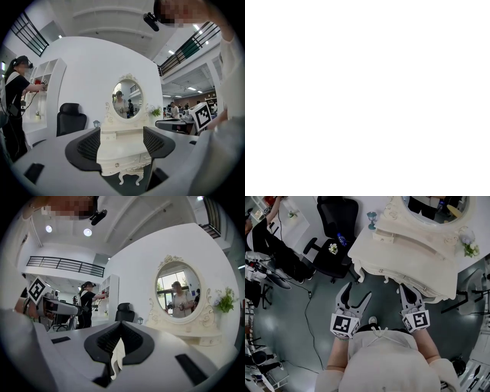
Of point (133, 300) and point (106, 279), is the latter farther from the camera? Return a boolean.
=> True
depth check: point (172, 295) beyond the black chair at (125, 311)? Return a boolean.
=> False
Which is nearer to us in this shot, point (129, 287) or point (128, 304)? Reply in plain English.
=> Point (128, 304) is nearer.
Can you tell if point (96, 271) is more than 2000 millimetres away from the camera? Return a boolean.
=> True
